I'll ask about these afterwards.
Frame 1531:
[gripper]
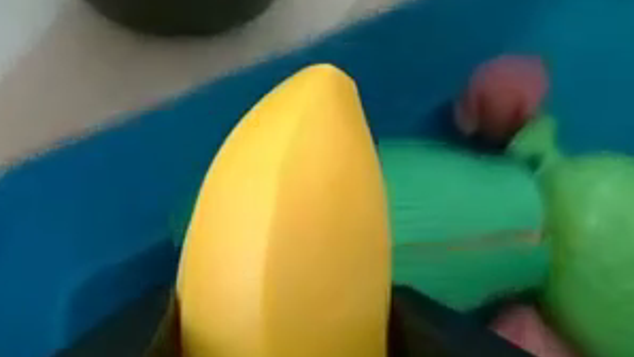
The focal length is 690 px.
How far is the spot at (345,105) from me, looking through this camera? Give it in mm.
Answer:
105 mm
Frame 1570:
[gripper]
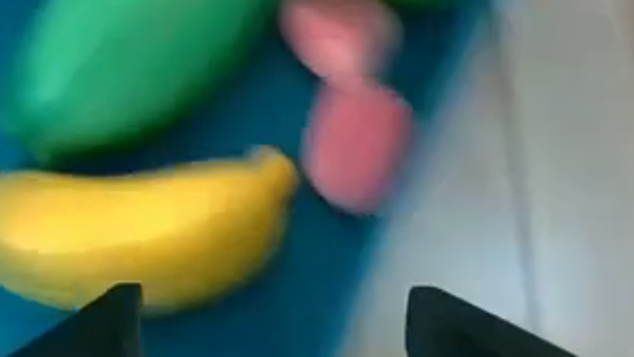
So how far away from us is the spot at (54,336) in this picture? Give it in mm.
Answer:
80 mm
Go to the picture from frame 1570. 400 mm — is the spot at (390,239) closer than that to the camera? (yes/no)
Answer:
yes
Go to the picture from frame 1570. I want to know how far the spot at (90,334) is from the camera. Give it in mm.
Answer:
82 mm
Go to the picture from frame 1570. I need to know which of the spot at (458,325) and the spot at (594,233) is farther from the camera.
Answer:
the spot at (594,233)
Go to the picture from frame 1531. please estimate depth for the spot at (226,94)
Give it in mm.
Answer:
171 mm
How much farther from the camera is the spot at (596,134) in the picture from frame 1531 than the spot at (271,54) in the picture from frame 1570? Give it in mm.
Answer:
31 mm
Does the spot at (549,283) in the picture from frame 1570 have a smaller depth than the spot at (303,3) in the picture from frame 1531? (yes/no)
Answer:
yes
